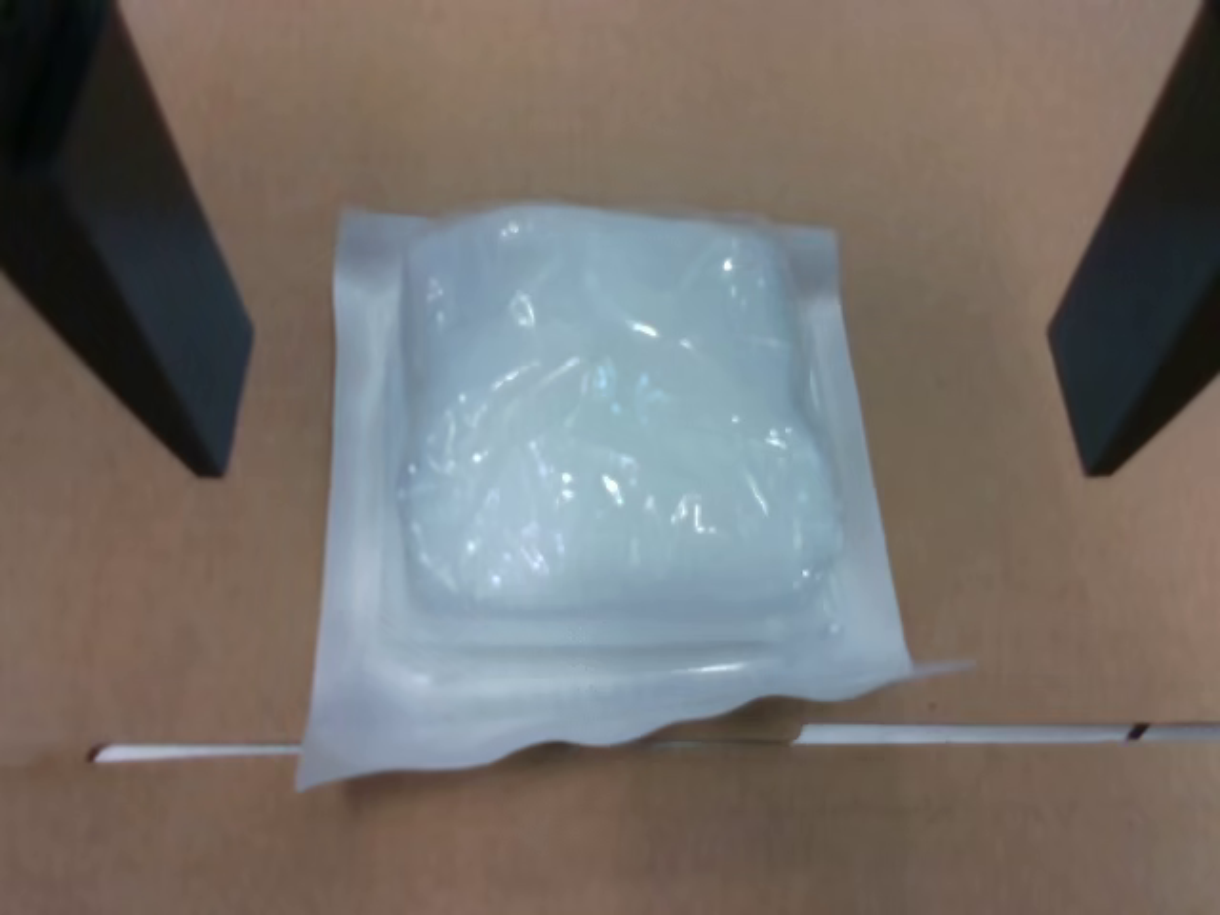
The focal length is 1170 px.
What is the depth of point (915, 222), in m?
0.184
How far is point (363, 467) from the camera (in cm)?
14.9
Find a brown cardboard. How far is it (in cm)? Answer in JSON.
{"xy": [950, 132], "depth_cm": 19.4}
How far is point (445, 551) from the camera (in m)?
0.126
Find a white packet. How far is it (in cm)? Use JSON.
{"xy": [603, 532], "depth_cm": 12.5}
